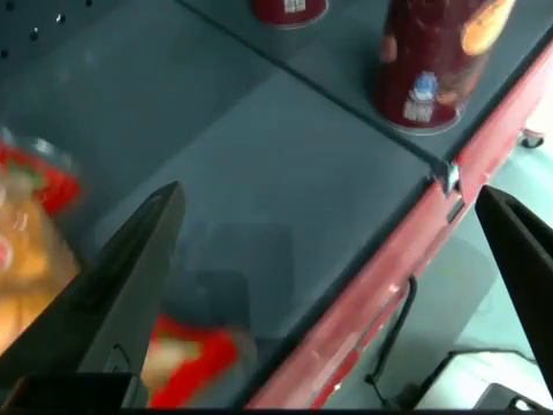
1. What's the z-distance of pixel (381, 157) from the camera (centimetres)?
24.8 centimetres
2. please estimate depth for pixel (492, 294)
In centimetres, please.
108.3 centimetres
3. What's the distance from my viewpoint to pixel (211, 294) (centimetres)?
21.6 centimetres
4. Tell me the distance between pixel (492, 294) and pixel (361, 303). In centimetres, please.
106.4 centimetres
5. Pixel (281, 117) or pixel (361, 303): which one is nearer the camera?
pixel (361, 303)
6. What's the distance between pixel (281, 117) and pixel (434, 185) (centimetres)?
11.5 centimetres
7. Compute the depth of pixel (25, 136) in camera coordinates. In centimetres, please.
28.3 centimetres
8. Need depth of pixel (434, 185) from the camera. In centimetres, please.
23.9 centimetres
